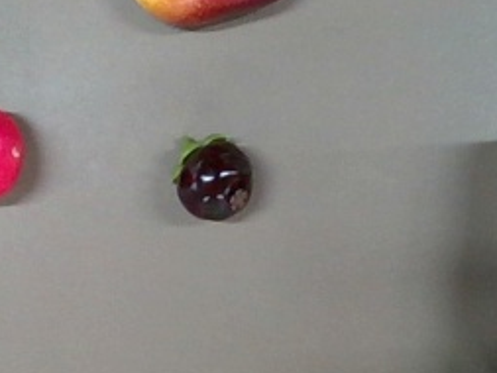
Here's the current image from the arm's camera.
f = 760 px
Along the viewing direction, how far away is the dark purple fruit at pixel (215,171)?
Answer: 56.6 centimeters.
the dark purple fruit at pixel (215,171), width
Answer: 5.6 centimeters.
